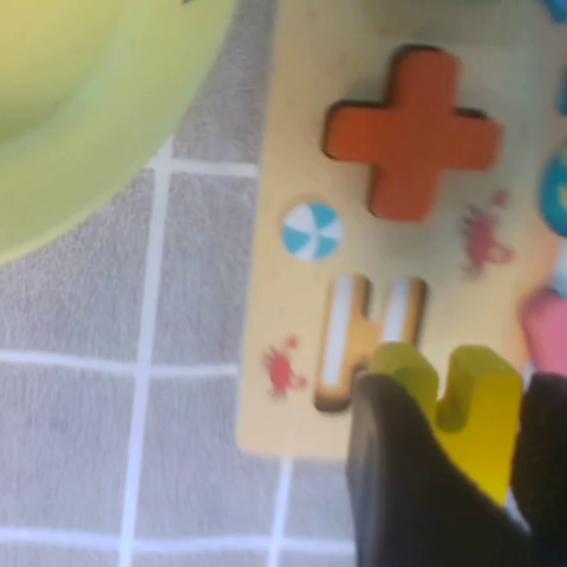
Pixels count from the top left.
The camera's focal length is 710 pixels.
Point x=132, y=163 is 0.044 meters above the table.
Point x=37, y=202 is 0.034 meters above the table.
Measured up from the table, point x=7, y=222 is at 0.036 meters.
